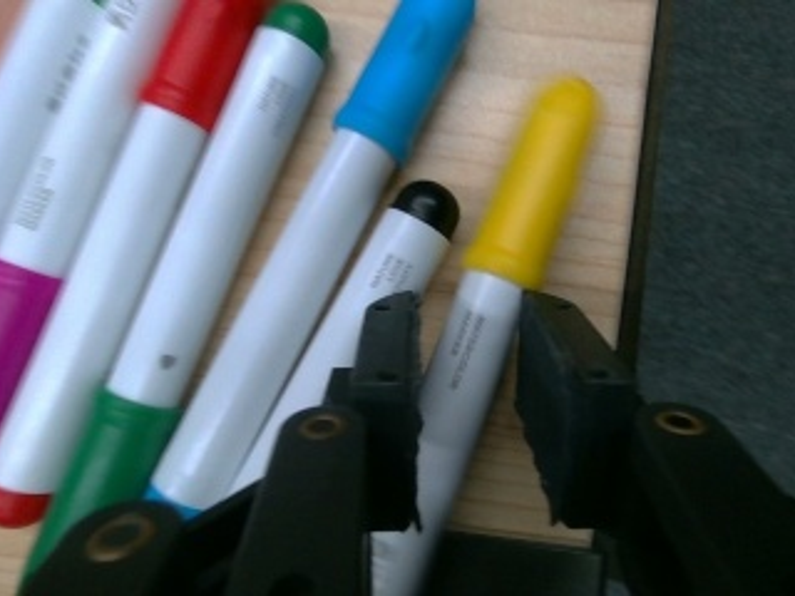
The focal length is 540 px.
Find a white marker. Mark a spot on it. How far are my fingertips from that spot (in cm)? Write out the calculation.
Where the fingertips would meet: pixel (464, 329), depth ≈ 11.2 cm
White marker: pixel (182, 95), depth ≈ 11.3 cm
Ahead = object depth - fingertip depth = 11.3 - 11.2 = 0.1 cm
Right of the fingertips ≈ -5.9 cm
Down from the fingertips ≈ -4.9 cm
Distance = sqrt(ahead^2 + right^2 + down^2) = sqrt(0.1^2 + (-5.9)^2 + (-4.9)^2) = 7.7 cm
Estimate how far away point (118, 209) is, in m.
0.112
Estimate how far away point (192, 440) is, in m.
0.107
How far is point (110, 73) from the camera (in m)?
0.113
